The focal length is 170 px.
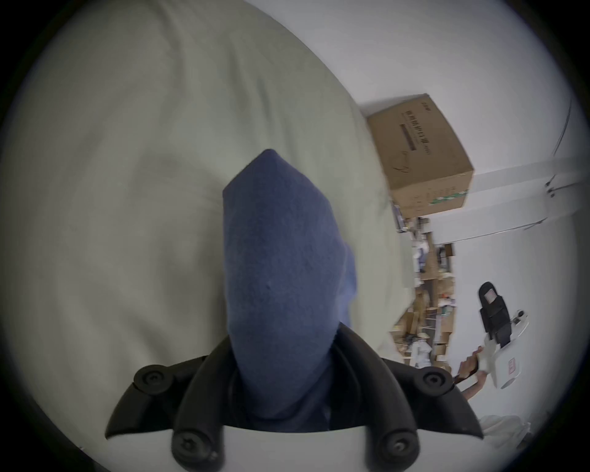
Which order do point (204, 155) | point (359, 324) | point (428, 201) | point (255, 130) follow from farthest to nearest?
1. point (428, 201)
2. point (359, 324)
3. point (255, 130)
4. point (204, 155)

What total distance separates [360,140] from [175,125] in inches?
25.21

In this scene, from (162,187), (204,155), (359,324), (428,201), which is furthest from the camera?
(428,201)

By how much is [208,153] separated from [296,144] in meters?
0.14

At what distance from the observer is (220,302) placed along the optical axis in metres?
0.12

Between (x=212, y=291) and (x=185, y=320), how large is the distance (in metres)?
0.03

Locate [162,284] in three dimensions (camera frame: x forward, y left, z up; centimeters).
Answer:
(9.1, 8.8, -3.2)

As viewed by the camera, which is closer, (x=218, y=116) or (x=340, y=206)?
(x=218, y=116)

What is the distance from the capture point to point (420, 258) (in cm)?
109.1

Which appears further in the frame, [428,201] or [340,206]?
[428,201]

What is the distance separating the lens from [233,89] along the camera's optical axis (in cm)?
15.5

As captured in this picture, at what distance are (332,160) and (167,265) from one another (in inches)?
12.71

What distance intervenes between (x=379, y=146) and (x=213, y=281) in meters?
1.10

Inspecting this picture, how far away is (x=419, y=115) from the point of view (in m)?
0.70

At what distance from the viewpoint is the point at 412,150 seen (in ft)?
2.40

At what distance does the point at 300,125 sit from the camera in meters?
0.25

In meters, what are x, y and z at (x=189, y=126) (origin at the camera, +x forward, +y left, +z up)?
(0.116, 0.094, 0.098)

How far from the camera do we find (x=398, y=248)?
731mm

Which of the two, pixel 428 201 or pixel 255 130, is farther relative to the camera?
pixel 428 201

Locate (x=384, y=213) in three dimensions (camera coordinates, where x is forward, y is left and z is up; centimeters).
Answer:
(58.9, -32.9, 8.6)

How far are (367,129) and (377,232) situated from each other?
71.0 cm

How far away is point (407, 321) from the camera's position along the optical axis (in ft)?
3.97

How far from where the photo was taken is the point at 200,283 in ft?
0.37
